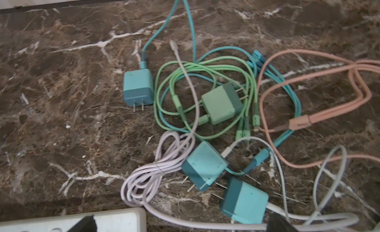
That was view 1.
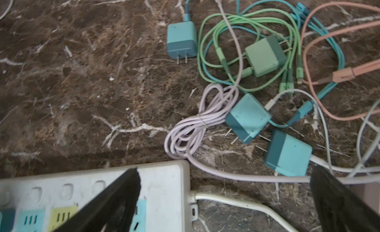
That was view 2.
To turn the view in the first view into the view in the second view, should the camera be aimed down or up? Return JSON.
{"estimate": "down"}

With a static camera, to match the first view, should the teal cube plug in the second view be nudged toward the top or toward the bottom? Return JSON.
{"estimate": "toward the bottom"}

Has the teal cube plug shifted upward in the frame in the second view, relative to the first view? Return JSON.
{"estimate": "yes"}

